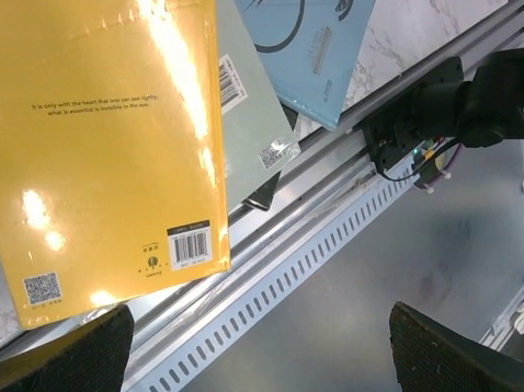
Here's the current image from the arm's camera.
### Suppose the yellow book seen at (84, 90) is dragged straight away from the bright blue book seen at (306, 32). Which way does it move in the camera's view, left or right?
left

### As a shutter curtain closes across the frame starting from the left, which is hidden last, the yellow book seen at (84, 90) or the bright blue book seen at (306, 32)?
the bright blue book

